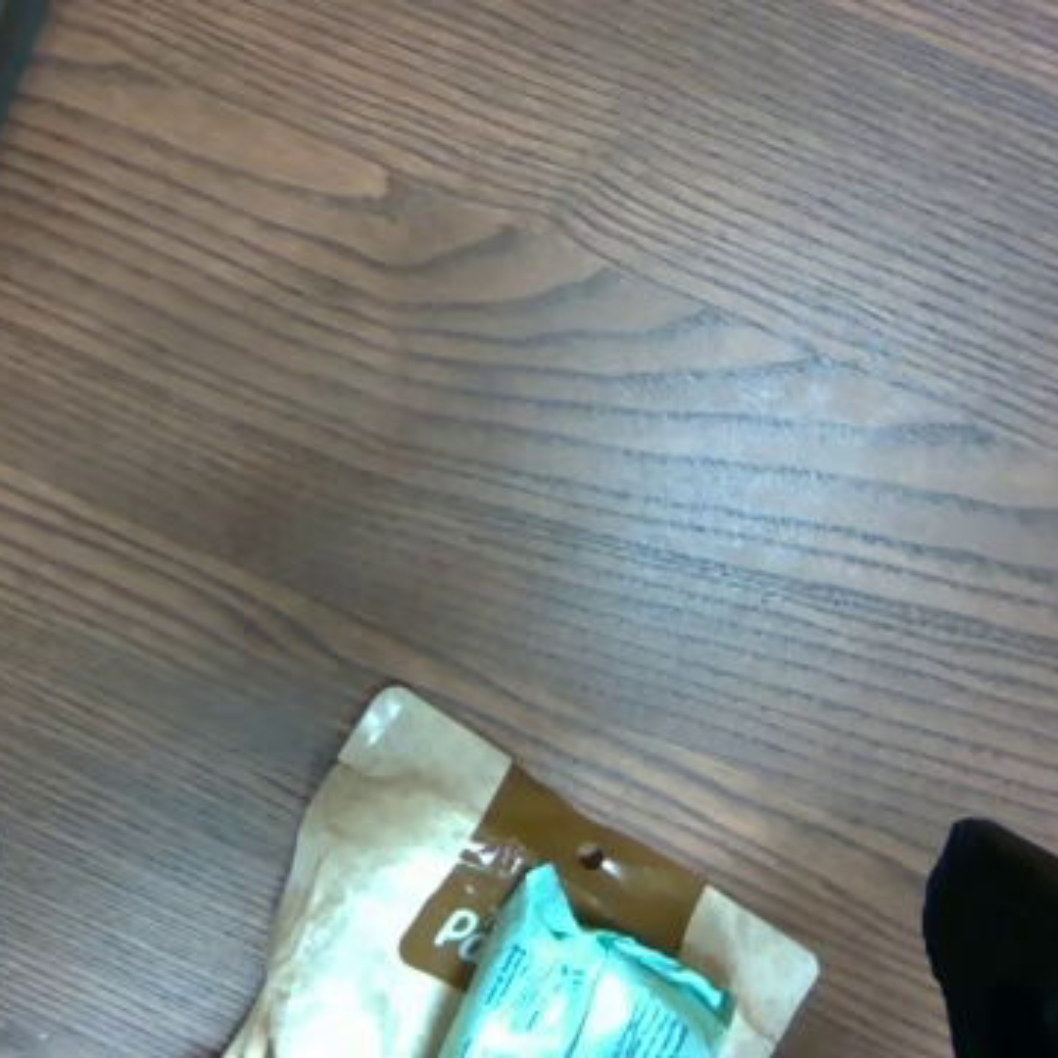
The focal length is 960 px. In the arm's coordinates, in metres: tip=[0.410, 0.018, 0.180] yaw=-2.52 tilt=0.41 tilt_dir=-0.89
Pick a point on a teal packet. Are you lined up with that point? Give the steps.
Teal packet: at (580, 994)
Where the gripper would land: (454, 619)
Error right in the image ≈ 0.033 m
Error up in the image ≈ -0.094 m
Image right, in the arm's axes = (cos(yaw), sin(yaw)) = (cos(-2.52), sin(-2.52)) = (-0.813, -0.582)
Image up, in the arm's axes = (-sin(yaw), cos(yaw)) = (0.582, -0.813)
Move = error right × image right + error up × image up = 0.033 × (-0.813, -0.582) + (-0.094) × (0.582, -0.813) = (-0.082, 0.057) m
Target = tip + move = (0.410, 0.018) + (-0.082, 0.057) = (0.328, 0.075) m
Length of the move = √((-0.082)² + 0.057²) = 0.100 m
Lined up (within 0.02 m)? 0.100 ≥ 0.02, so no
